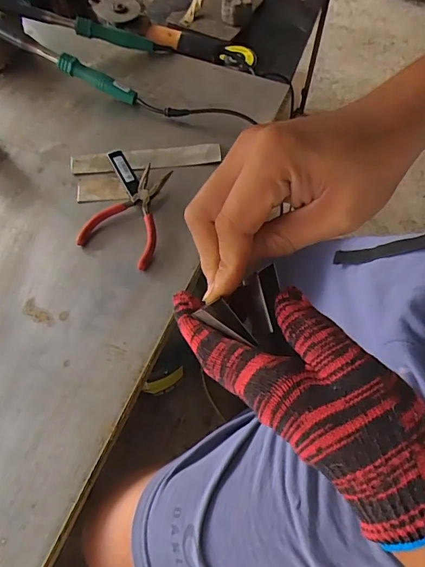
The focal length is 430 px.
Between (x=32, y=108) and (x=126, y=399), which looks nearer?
(x=126, y=399)

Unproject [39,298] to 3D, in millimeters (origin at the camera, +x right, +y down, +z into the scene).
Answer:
(-209, 19, 527)

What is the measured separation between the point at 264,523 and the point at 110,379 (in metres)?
0.216

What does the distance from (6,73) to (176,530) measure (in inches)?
28.66

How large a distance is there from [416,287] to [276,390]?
0.320 meters

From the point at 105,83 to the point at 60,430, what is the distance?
0.513 meters

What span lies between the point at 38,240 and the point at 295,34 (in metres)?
0.865

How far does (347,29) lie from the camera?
2.105 metres

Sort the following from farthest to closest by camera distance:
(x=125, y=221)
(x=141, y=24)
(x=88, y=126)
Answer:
(x=141, y=24)
(x=88, y=126)
(x=125, y=221)

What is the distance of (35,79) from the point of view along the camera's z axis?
72.3 cm

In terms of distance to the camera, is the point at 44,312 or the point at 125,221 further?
the point at 125,221

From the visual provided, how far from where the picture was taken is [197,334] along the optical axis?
257 mm

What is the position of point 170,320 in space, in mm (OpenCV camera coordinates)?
(-50, 44, 518)

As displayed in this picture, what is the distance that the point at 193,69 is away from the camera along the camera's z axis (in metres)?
0.722

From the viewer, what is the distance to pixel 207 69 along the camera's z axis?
728mm

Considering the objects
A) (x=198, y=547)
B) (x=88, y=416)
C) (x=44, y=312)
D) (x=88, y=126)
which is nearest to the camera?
(x=198, y=547)

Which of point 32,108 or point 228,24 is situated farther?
point 228,24

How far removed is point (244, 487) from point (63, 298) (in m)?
0.299

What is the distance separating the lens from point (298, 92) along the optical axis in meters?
1.696

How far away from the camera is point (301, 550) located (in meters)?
0.375

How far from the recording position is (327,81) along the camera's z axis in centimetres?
190.6

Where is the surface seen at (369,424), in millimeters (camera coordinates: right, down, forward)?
(73, 66, 203)

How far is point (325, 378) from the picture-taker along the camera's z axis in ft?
0.717
